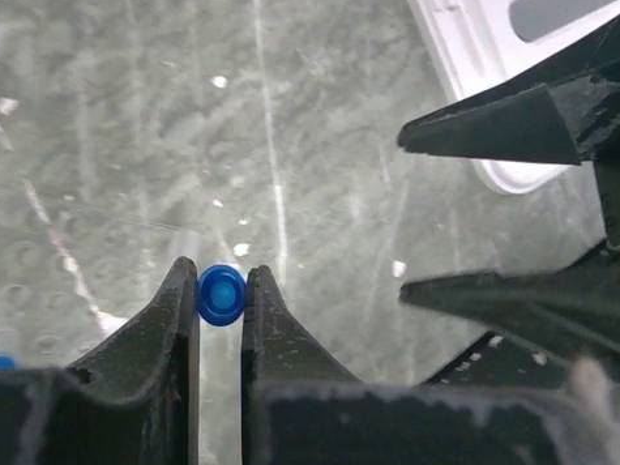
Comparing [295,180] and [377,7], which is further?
[377,7]

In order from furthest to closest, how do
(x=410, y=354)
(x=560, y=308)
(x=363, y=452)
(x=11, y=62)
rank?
(x=410, y=354), (x=11, y=62), (x=560, y=308), (x=363, y=452)

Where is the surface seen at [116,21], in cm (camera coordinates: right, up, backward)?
(-10.2, 11.1, -28.3)

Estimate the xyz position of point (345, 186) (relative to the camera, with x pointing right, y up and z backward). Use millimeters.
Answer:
(21, 28, -347)

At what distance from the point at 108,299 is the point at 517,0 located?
0.33 m

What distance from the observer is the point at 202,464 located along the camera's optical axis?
7.8 cm

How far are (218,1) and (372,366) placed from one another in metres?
0.23

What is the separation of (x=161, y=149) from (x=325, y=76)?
11.2 centimetres

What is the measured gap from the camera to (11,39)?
0.26m

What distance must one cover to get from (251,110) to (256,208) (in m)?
0.06

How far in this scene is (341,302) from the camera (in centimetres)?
34.4

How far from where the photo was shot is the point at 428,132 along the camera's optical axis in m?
0.21

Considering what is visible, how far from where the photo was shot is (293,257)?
12.98 inches

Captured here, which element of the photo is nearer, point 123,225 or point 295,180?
point 123,225

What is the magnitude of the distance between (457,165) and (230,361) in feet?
1.08

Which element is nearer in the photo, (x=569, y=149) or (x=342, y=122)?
(x=569, y=149)

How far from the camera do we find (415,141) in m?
0.21

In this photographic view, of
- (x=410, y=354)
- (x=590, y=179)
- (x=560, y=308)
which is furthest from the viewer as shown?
(x=590, y=179)

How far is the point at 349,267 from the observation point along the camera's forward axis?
347 millimetres

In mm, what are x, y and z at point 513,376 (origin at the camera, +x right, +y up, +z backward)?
(139, -99, -407)

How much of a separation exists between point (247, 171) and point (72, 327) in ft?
0.41

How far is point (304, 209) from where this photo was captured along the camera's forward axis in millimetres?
333

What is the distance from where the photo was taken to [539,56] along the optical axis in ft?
1.33
